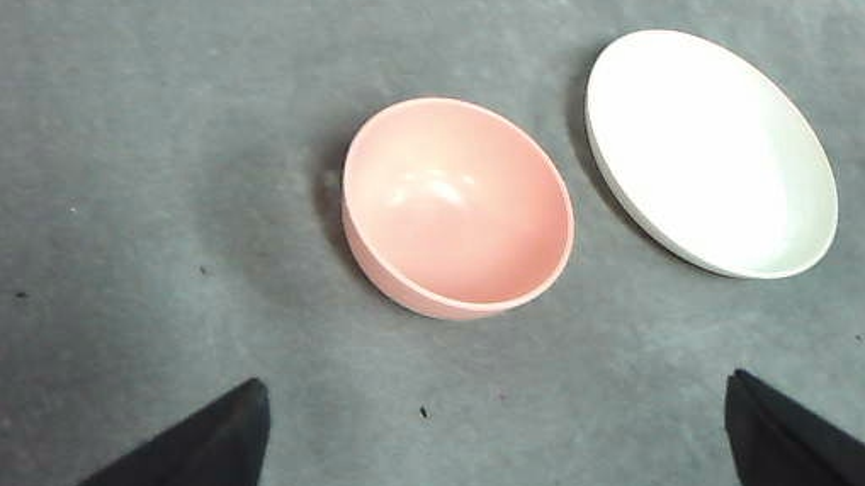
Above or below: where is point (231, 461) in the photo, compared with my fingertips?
below
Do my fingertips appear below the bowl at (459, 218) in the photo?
yes
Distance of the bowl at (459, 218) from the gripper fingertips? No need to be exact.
31 centimeters
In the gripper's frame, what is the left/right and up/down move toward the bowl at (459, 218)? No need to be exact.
left by 2 centimeters; down by 8 centimeters
